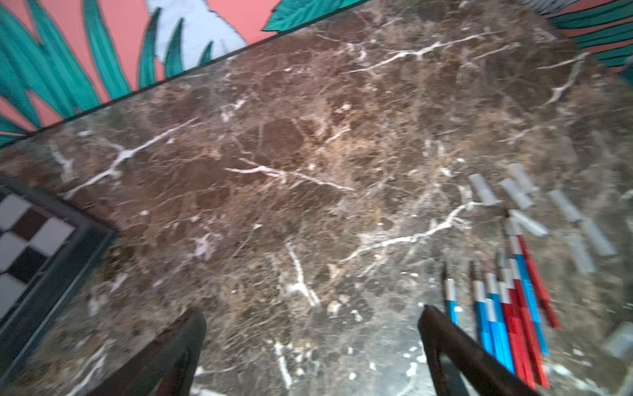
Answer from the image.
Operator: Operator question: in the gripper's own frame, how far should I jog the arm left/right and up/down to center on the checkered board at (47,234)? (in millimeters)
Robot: 267 millimeters left; 49 millimeters down
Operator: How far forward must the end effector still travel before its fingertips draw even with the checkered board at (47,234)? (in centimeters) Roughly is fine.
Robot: approximately 12 centimeters
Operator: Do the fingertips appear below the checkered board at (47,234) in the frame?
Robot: yes
